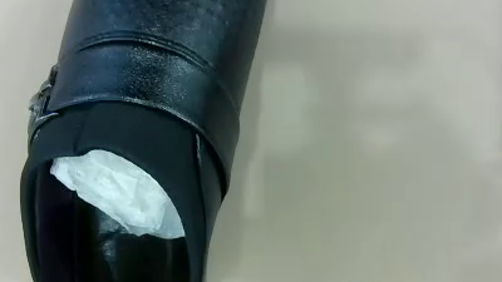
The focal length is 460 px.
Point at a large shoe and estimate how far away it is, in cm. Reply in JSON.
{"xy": [143, 87], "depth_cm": 13.8}
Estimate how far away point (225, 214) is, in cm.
23.4
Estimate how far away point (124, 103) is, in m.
0.137
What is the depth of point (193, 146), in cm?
14.2
